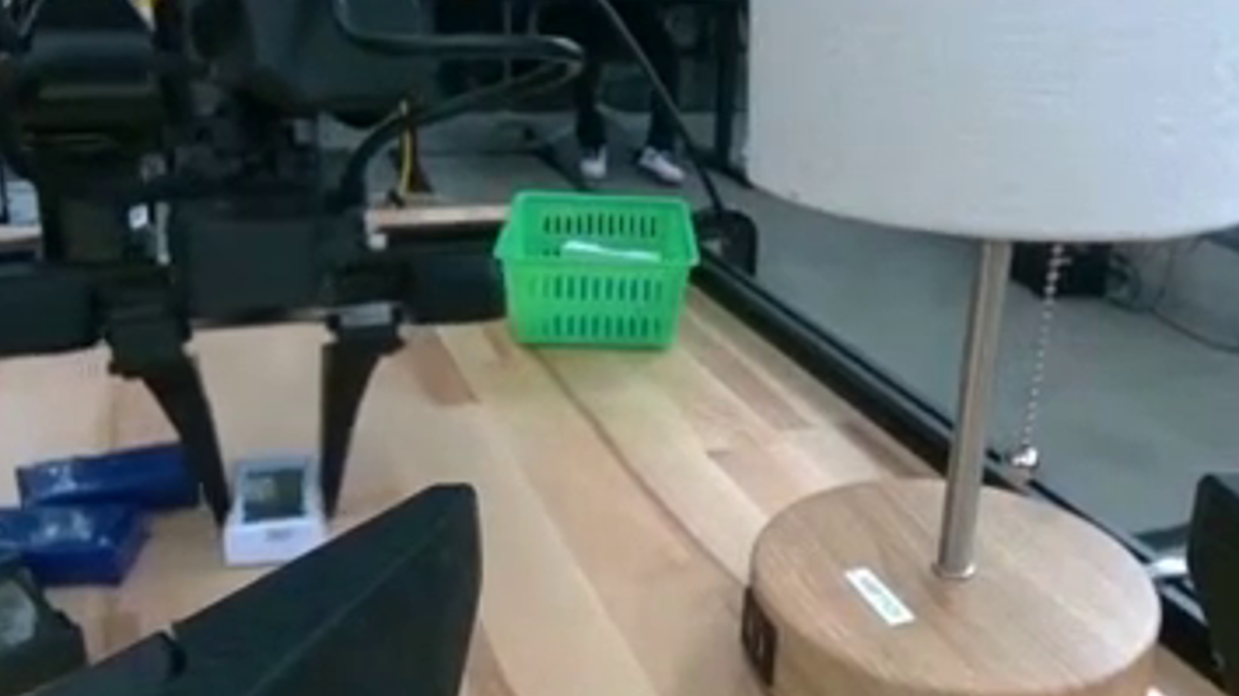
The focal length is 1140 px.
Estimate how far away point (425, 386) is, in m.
0.591
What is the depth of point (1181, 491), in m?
2.458
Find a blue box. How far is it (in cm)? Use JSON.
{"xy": [75, 543], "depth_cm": 40.0}
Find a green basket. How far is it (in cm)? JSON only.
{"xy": [589, 299], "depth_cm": 64.4}
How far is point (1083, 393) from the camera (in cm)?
292.4
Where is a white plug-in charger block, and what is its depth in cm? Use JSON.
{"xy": [278, 519], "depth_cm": 42.9}
